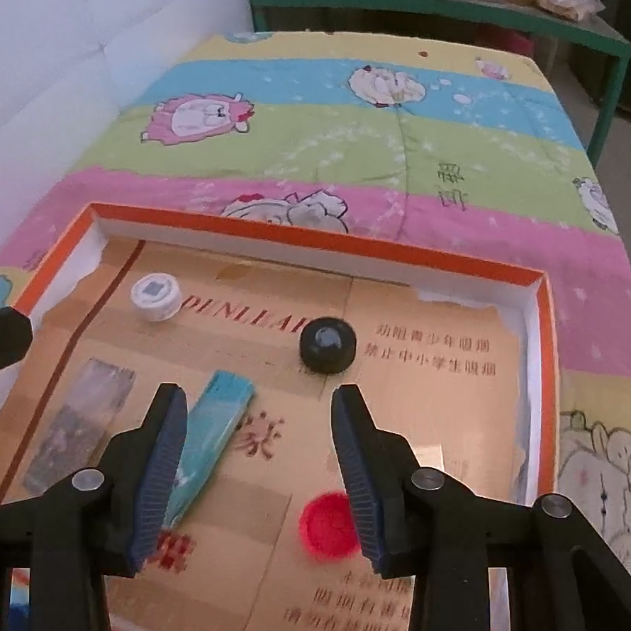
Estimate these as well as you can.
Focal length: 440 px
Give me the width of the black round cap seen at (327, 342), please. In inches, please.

1.1 inches or so.

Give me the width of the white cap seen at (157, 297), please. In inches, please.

1.1 inches or so.

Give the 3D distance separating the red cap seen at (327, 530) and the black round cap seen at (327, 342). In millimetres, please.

Just about 93 millimetres.

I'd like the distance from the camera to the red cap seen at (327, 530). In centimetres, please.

Estimated at 16.3 centimetres.

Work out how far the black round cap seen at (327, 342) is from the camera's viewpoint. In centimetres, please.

21.7 centimetres from the camera.

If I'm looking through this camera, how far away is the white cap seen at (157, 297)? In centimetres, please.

Around 24.9 centimetres.

